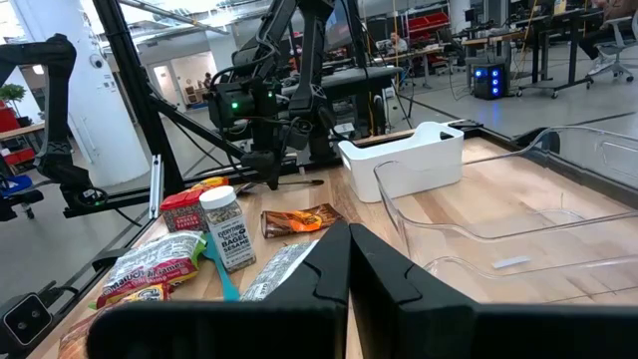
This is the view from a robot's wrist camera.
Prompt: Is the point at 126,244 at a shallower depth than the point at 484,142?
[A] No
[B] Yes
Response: B

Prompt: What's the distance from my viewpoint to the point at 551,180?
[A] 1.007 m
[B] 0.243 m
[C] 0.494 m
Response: C

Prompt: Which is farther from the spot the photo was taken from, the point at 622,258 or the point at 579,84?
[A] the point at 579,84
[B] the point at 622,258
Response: A

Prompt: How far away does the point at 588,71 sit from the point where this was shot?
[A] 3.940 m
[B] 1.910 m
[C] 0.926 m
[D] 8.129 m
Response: A

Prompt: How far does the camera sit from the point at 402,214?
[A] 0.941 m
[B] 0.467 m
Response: B

